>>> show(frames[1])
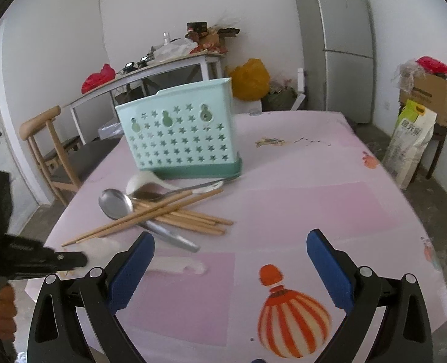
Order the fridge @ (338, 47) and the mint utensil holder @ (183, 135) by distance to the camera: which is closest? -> the mint utensil holder
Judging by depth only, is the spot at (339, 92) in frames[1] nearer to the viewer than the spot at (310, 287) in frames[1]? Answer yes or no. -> no
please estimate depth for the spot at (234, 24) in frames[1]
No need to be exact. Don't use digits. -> one thousand four hundred ninety-five millimetres
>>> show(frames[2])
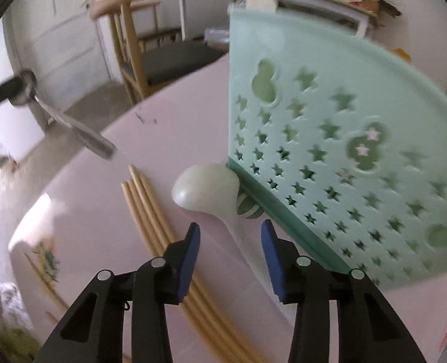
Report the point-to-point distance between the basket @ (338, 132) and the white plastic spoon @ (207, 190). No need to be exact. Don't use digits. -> one hundred three millimetres
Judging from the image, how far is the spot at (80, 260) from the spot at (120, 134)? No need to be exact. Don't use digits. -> one hundred seventy-three millimetres
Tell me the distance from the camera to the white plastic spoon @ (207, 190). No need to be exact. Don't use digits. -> one hundred forty-four millimetres
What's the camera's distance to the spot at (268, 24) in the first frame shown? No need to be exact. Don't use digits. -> one thousand four hundred eighty-seven millimetres
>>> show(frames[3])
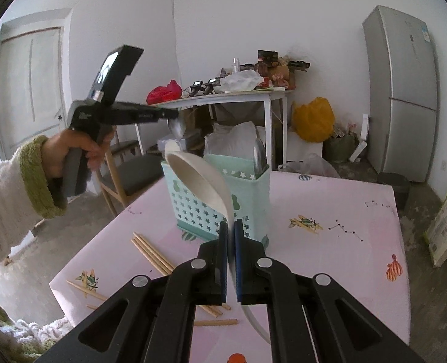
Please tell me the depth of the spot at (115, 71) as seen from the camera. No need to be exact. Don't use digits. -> one hundred sixty-two millimetres
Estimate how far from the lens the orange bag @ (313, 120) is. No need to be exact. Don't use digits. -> one thousand four hundred seventy millimetres
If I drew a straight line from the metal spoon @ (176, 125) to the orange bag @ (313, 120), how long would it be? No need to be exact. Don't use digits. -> one thousand five hundred twenty-eight millimetres
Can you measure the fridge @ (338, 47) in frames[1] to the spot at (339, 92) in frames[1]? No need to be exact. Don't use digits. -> four hundred fifty-three millimetres
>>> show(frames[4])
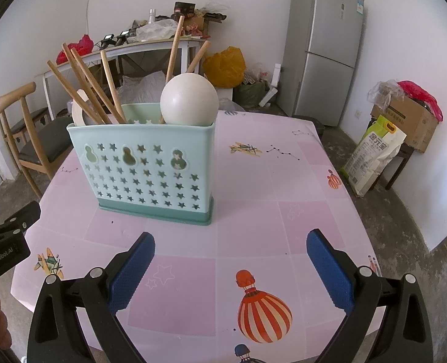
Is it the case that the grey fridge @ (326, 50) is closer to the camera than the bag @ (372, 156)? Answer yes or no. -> no
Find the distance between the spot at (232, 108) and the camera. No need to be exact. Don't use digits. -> one thousand three hundred twenty-one millimetres
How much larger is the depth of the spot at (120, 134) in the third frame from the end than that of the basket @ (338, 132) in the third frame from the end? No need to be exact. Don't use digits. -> one hundred sixty-eight millimetres
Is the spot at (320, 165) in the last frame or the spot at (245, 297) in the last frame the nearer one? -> the spot at (245, 297) in the last frame
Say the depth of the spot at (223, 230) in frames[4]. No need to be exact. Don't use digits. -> two hundred forty-eight millimetres
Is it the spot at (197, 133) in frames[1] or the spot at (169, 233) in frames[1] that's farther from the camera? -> the spot at (197, 133) in frames[1]
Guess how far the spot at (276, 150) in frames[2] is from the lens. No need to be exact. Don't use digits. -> ninety-nine millimetres
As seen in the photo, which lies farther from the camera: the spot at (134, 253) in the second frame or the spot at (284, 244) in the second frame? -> the spot at (134, 253) in the second frame
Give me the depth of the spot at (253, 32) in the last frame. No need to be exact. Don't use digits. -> one thousand five hundred sixty-three millimetres
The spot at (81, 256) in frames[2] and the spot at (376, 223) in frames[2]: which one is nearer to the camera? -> the spot at (376, 223) in frames[2]
